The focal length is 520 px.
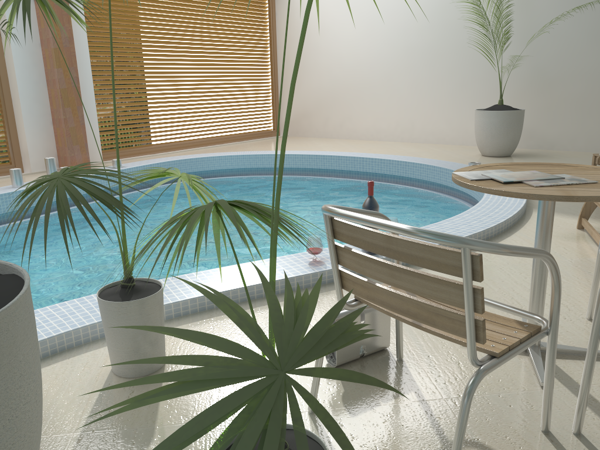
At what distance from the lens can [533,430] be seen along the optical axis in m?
1.64

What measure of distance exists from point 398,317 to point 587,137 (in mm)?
7164

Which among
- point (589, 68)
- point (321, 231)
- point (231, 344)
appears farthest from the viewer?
point (589, 68)

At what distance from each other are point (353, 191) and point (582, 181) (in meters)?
4.77

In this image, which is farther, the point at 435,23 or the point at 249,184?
the point at 435,23

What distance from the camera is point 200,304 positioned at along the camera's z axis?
101 inches

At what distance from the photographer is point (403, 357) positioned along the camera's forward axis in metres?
2.10

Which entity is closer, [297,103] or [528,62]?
[528,62]

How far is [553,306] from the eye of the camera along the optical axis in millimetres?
1502

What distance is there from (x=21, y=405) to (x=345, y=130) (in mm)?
9258

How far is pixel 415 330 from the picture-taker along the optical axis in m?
2.32

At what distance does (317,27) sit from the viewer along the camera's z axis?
989 centimetres

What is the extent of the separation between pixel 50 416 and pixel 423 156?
653cm

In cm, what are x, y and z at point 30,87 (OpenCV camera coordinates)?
(-349, -179, 672)

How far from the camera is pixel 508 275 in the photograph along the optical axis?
2932 mm

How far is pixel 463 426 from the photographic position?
52.1 inches

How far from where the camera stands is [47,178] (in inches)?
63.9

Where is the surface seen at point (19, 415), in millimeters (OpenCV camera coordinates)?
(-617, 417, 1140)

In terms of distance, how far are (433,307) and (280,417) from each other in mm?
847

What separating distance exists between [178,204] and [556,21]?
589 centimetres

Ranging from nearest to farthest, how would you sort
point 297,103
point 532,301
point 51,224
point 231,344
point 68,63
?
1. point 231,344
2. point 532,301
3. point 51,224
4. point 68,63
5. point 297,103

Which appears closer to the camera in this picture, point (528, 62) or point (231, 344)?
point (231, 344)

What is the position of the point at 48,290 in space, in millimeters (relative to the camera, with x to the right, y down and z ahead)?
(-1736, 452, 3593)
